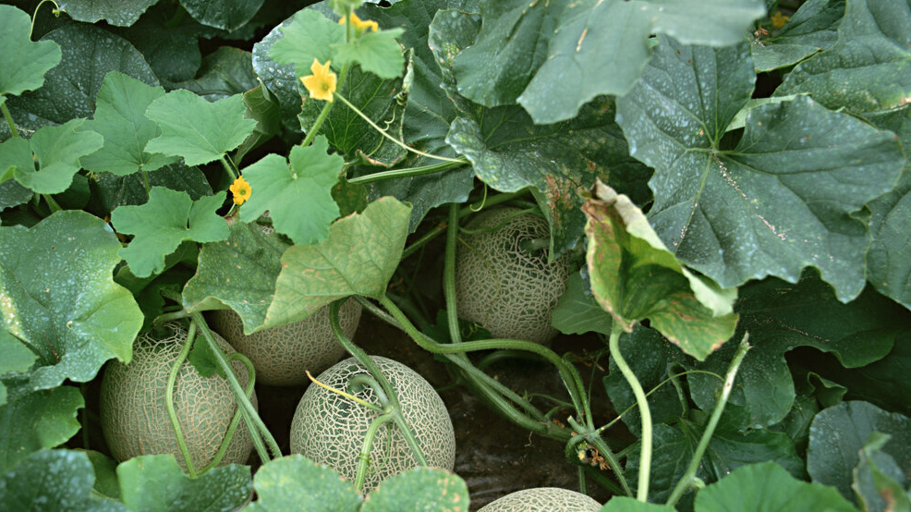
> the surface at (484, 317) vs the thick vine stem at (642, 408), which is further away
That's the surface at (484, 317).
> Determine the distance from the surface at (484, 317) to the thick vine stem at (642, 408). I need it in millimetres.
It's about 244 mm.
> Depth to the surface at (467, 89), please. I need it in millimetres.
Close to 807 mm.
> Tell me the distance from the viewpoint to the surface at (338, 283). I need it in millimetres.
That's 811 mm.
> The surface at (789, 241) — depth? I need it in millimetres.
It's roughly 752 mm from the lens.
